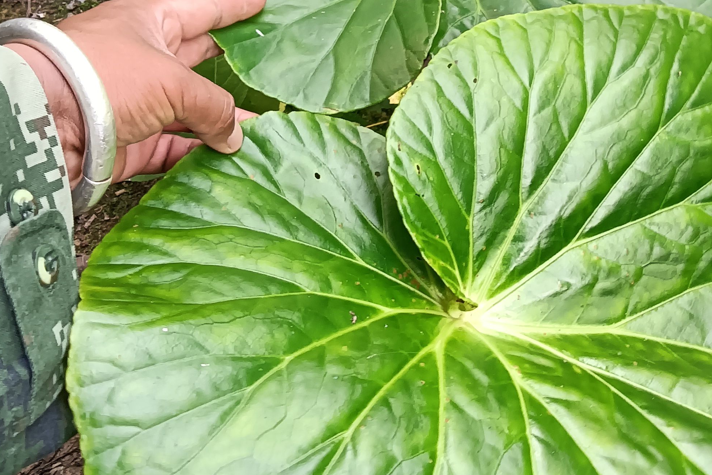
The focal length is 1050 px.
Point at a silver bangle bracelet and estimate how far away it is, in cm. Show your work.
Location: (83, 99)
Opposite edges: (35, 20), (109, 185)
Size in pixels = sqrt((109 - 35)^2 + (185 - 20)^2) = 181 px
Physical size: about 6.2 cm
Distance = focal length * physical size / size in pixels = 1050 * 6.2 / 181 = 36.0 cm
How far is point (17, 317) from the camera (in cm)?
33.1
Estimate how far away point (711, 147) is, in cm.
38.8
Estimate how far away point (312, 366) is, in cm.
33.5
